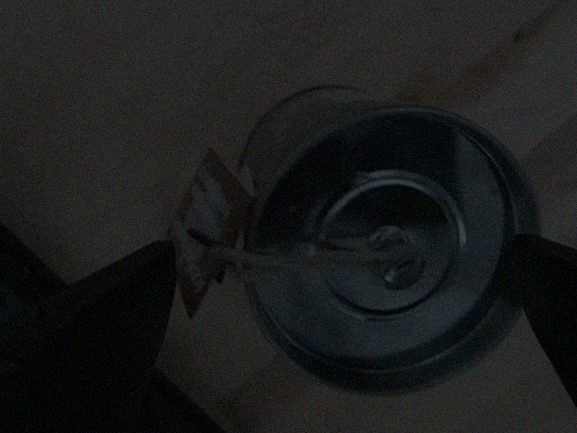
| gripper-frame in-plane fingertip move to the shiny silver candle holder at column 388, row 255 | Right: 13 mm, down: 4 mm |
